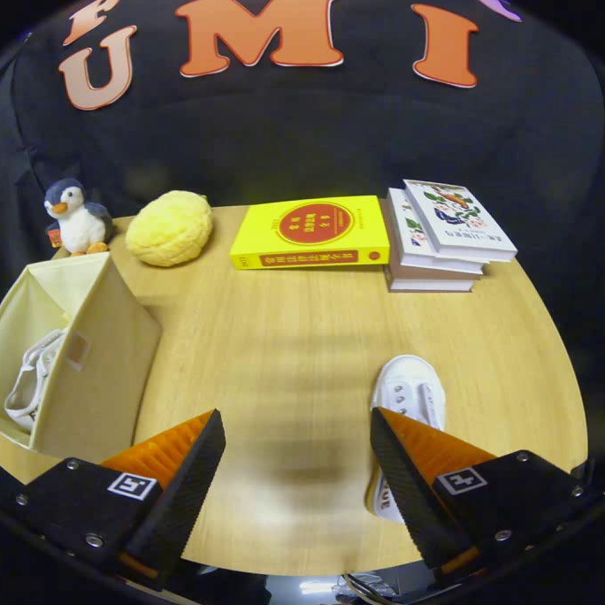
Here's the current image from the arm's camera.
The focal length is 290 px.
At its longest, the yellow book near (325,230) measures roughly 10.1 in.
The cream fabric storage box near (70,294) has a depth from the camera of 13.6 in.
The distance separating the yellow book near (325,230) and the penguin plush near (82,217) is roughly 21.1 in.
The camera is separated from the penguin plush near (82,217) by 19.7 in.
